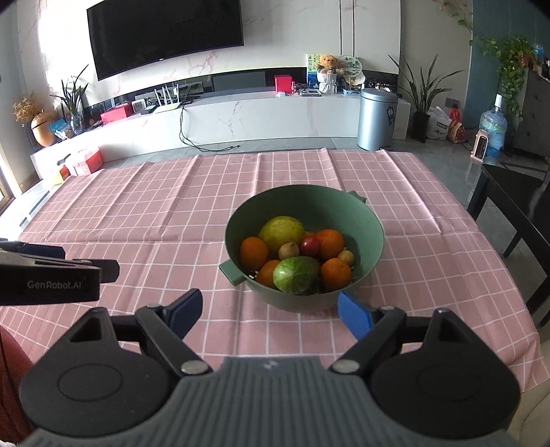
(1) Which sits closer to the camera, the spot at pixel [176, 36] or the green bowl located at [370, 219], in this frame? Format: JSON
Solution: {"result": "green bowl located at [370, 219]"}
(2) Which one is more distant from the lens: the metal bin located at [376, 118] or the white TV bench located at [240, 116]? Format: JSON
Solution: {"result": "white TV bench"}
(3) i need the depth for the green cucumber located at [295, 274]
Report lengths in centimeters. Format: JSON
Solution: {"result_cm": 20.9}
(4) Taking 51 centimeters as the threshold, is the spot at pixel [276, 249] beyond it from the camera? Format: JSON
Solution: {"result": false}
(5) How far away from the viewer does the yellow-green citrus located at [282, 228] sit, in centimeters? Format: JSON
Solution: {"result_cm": 34.5}
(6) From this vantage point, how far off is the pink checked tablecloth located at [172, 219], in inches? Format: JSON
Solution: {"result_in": 18.6}
